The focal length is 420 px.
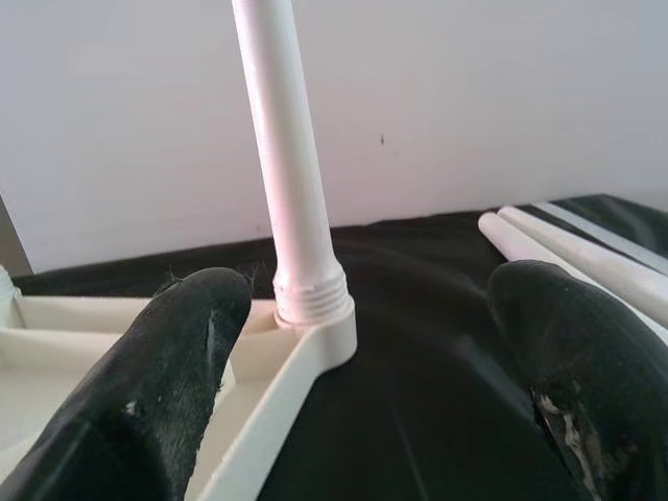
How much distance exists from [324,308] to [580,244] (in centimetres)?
23.5

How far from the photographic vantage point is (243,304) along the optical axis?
0.094 metres

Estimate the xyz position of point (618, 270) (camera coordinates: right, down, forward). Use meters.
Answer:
(0.206, 0.019, 0.304)

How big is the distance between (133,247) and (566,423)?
0.603 meters

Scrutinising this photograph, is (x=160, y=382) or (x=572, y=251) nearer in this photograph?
(x=160, y=382)

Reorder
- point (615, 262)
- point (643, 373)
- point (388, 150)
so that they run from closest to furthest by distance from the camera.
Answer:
1. point (643, 373)
2. point (615, 262)
3. point (388, 150)

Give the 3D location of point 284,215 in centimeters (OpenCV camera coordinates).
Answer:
(-3.2, -1.9, 27.2)

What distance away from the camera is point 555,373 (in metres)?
0.073

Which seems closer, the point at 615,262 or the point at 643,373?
the point at 643,373

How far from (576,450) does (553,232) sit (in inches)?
14.77

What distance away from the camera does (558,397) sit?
2.84 inches

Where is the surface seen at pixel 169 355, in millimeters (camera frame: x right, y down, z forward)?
(-25, 17, 64)

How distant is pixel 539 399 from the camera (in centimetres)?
7.9

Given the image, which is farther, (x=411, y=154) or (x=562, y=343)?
(x=411, y=154)

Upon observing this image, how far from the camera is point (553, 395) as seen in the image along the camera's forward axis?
0.074 m

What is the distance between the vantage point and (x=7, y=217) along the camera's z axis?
58.8 centimetres

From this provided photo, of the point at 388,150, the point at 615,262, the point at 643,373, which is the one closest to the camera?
the point at 643,373

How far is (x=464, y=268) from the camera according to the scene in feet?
1.295

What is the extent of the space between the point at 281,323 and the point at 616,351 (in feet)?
0.788

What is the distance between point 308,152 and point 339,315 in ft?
0.353

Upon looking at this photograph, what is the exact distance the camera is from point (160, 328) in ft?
0.219

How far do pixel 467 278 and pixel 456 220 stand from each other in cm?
18.2

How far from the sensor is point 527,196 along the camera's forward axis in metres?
0.564
